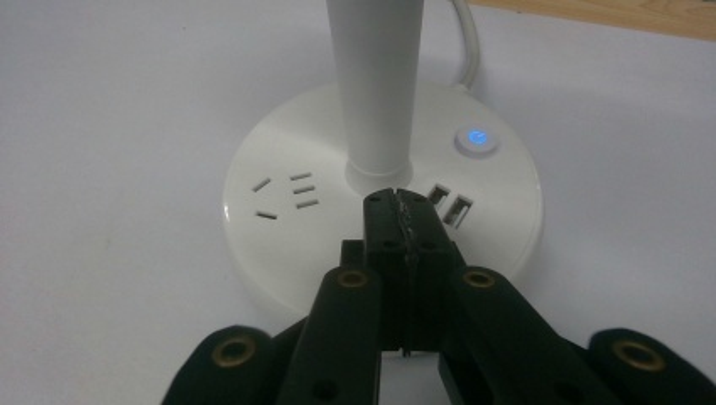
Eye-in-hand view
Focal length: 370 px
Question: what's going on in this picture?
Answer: a black robot gripper with its jaws closed is in front of a round white base that has outlet slots, usb ports, a lit button and a white post rising from it.

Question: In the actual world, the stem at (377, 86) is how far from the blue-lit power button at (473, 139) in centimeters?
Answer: The segment joining the stem at (377, 86) and the blue-lit power button at (473, 139) has a length of 7.0 cm.

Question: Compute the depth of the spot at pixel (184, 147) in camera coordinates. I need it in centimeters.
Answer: The camera is separated from the spot at pixel (184, 147) by 18.8 cm.

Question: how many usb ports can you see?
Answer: two usb ports

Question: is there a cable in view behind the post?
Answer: yes, a pale cable runs off behind it.

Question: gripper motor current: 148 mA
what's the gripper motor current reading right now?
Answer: the gripper motor current is 148 mA.

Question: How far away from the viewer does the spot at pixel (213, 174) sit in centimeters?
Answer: Along the camera's viewing axis, the spot at pixel (213, 174) is 17.6 cm out.

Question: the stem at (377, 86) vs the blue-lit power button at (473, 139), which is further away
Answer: Depth comparison of the stem at (377, 86) and the blue-lit power button at (473, 139): the farther is the blue-lit power button.

